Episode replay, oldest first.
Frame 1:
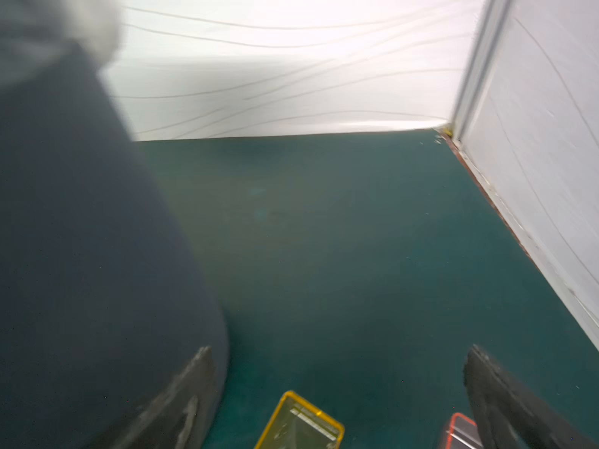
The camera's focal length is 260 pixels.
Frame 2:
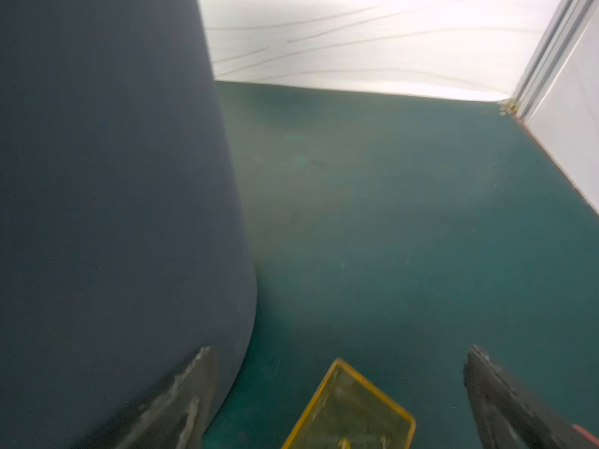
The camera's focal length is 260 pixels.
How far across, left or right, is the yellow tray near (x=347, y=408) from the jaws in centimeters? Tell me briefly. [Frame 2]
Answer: Best guess: 0.5 centimeters right.
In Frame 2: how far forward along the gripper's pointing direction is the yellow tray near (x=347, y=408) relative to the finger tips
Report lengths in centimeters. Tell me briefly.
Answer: Estimated 1.2 centimeters.
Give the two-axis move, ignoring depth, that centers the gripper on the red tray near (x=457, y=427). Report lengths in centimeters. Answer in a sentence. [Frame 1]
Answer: Slide 8.3 centimeters right and 11.4 centimeters down.
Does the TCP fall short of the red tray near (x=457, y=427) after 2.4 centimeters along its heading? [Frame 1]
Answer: yep
